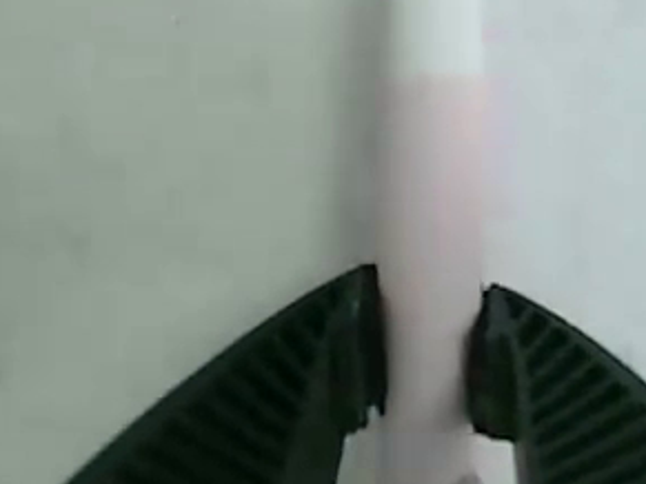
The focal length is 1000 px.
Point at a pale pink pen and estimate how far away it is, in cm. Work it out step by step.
Position in the image: (433, 109)
Opposite edges: (384, 309), (475, 310)
Size in pixels = √((475 - 384)² + (310 - 309)²) = 91 px
Physical size ≈ 1.2 cm
Distance = focal length · physical size / size in pixels = 1000 · 1.2 / 91 = 13.2 cm
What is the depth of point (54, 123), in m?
0.146
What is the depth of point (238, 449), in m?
0.096
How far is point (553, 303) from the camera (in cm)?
15.1
